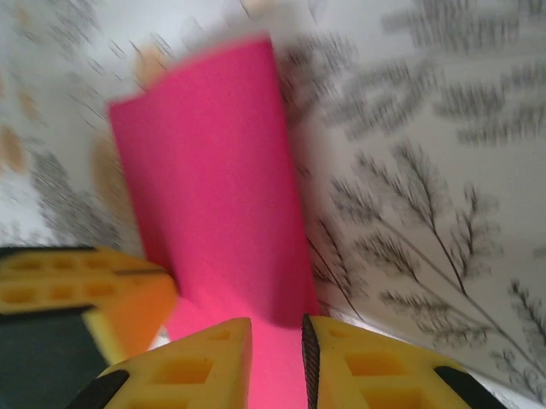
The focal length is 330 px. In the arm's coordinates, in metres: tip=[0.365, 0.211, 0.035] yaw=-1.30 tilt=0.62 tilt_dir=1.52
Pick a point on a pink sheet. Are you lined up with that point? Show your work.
Pink sheet: pixel (201, 140)
Where the gripper would land if lowered straight down: (301, 310)
Offset right in the picture ≈ -0.036 m
Offset up in the picture ≈ 0.051 m
Picture right, in the arm's axes = (cos(yaw), sin(yaw)) = (cos(-1.30), sin(-1.30)) = (0.267, -0.964)
Picture up, in the arm's axes = (-sin(yaw), cos(yaw)) = (0.964, 0.267)
Move = offset right · picture right + offset up · picture up = -0.036 · (0.267, -0.964) + 0.051 · (0.964, 0.267) = (0.040, 0.048) m
Target = tip + move = (0.365, 0.211) + (0.040, 0.048) = (0.405, 0.259) m
Length of the move = √(0.040² + 0.048²) = 0.062 m
Lined up (within 0.02 m)? 0.062 ≥ 0.02, so no
